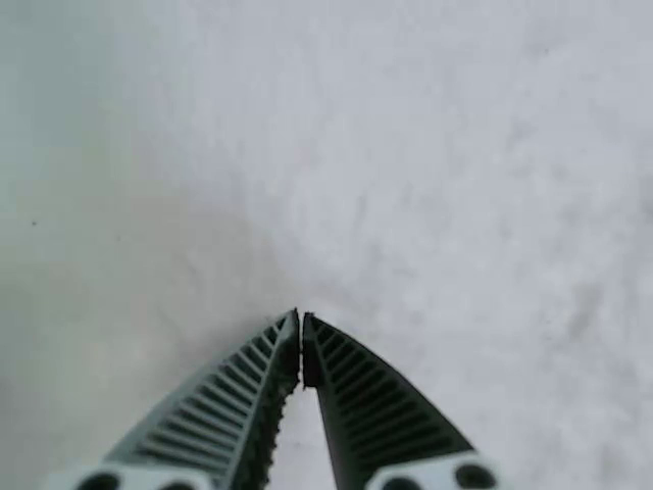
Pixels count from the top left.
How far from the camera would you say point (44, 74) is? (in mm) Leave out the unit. 124
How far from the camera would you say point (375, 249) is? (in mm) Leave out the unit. 124
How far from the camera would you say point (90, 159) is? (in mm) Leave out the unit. 126
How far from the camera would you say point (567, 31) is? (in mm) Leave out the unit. 116
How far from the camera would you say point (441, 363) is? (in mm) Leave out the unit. 127
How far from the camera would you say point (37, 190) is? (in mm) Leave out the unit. 127
